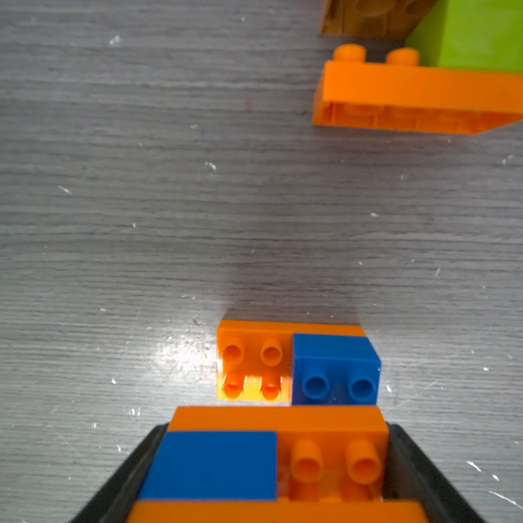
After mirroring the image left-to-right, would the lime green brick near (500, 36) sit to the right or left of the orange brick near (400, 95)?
left
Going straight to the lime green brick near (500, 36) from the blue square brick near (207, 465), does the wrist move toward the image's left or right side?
right
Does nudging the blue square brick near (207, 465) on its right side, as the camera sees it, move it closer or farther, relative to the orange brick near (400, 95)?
farther
